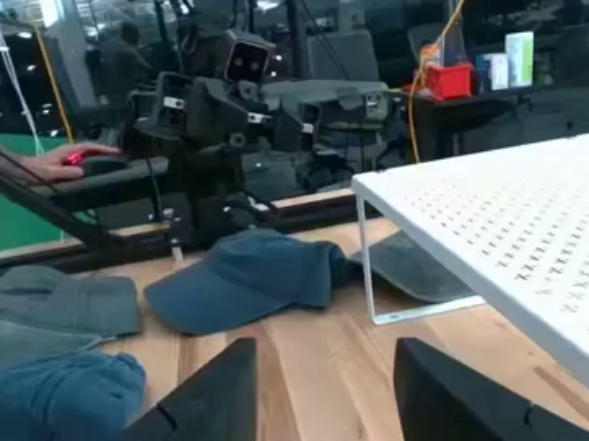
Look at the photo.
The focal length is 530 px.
Q: Suppose the grey hat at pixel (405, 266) and a cup placed at the exact middle of the image trade positions. Which way does the cup travel, right or left?
A) right
B) left
A: A
Q: With col = 1 - int(2 * x / width), which index would the grey hat get, column 0 or column 1?
A) column 1
B) column 0
A: B
